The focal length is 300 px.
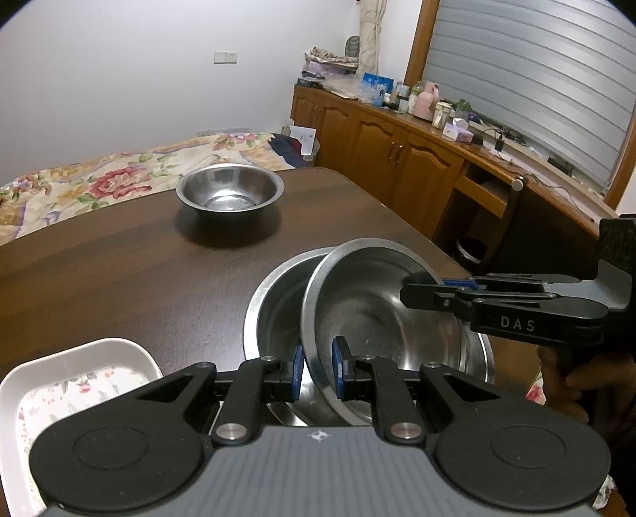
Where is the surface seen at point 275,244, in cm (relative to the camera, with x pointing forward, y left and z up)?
(32.6, 5.0, 3.8)

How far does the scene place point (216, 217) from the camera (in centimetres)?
31.6

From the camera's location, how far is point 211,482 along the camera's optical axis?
44 millimetres

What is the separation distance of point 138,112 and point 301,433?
2136mm

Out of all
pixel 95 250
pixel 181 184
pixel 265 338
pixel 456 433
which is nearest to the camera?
pixel 456 433

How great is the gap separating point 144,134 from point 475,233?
2.161m

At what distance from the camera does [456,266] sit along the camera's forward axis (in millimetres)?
366

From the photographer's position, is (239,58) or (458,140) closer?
(458,140)

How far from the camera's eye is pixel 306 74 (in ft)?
6.005

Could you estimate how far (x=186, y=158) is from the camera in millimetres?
1091

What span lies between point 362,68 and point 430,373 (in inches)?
86.69

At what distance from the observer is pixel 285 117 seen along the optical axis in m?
2.094

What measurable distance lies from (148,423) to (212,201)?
1.133ft

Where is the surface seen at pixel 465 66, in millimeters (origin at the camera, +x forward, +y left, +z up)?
(1272, -858, 1264)

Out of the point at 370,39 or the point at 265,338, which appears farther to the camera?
the point at 370,39

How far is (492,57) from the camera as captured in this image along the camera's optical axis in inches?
43.74

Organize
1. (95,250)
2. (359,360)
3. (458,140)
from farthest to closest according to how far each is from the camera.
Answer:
(458,140) > (95,250) > (359,360)

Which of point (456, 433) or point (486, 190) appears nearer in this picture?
point (456, 433)

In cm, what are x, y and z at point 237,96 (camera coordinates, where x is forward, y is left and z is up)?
(177.7, 59.7, 130.7)

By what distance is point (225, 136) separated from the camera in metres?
1.266

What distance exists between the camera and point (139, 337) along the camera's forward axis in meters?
0.206

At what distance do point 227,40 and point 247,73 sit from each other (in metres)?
0.308

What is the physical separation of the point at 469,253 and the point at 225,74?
1.928m
